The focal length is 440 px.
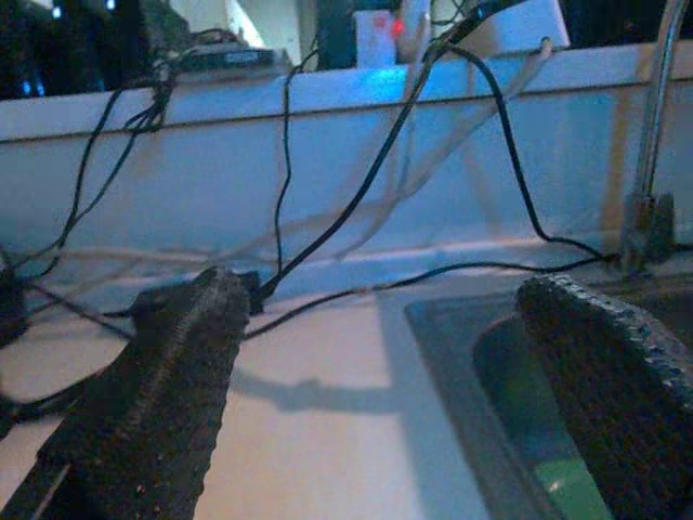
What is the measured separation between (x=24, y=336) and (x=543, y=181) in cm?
56.8

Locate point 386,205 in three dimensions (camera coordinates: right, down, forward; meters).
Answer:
(0.041, -0.060, 0.466)

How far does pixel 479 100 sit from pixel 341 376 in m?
0.30

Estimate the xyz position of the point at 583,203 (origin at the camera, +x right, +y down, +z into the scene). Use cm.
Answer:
(26.1, -6.4, 47.8)

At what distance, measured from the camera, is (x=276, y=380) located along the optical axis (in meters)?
0.34

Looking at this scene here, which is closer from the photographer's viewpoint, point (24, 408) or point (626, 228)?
point (24, 408)

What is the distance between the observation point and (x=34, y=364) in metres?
0.39

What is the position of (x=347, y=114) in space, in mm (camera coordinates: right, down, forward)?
(-1, -145, 429)

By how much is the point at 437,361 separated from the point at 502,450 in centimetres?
10.1

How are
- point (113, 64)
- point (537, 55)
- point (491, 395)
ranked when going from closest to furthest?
point (491, 395), point (537, 55), point (113, 64)

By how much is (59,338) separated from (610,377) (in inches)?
19.40

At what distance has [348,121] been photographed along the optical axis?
430mm

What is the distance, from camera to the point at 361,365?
1.156ft

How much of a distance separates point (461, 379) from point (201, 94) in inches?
13.70

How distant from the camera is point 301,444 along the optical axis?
270 mm

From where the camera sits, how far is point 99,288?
1.556 ft

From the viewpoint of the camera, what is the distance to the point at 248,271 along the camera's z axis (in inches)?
18.72

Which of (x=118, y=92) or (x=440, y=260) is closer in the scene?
(x=118, y=92)

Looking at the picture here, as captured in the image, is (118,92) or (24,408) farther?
(118,92)

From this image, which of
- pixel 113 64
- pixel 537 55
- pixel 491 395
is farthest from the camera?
pixel 113 64

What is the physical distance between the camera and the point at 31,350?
0.41 meters

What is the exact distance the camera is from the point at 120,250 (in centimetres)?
46.1

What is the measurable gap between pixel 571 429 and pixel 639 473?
17mm
